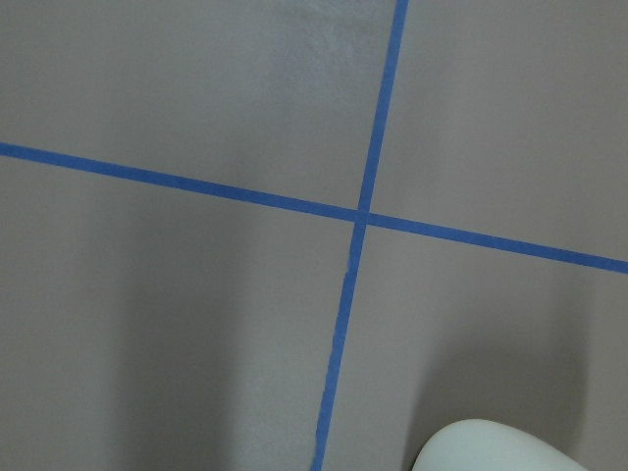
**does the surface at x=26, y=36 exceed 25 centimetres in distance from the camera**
yes

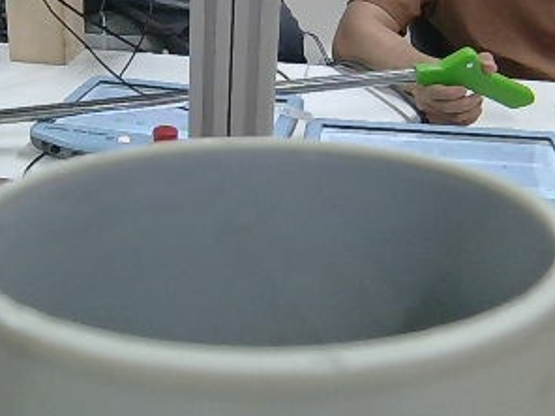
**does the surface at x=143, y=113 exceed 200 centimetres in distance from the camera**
no

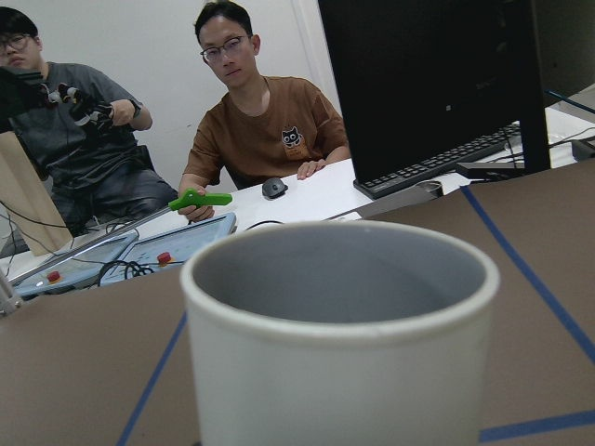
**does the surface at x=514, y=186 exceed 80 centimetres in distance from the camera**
no

